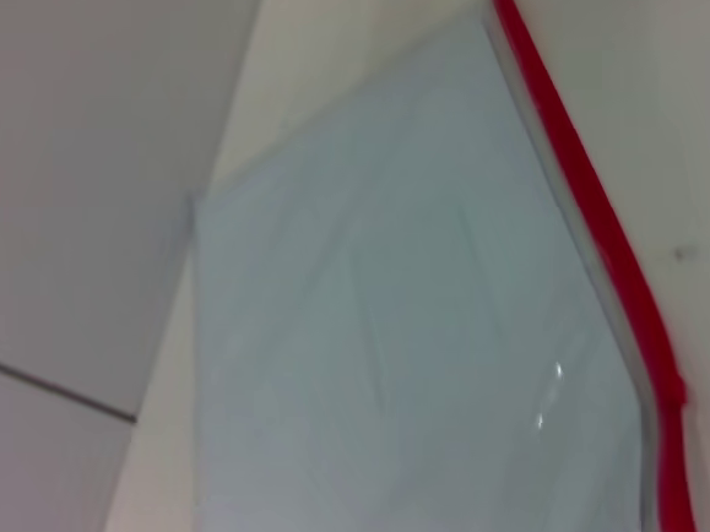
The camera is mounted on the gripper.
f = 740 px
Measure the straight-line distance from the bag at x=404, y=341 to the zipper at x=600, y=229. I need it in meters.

0.098

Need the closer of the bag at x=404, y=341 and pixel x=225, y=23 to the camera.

bag at x=404, y=341

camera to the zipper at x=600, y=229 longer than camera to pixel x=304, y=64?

No.

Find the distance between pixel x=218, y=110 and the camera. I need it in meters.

0.524

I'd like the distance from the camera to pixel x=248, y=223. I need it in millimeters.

459

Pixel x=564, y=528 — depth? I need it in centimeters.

25.9

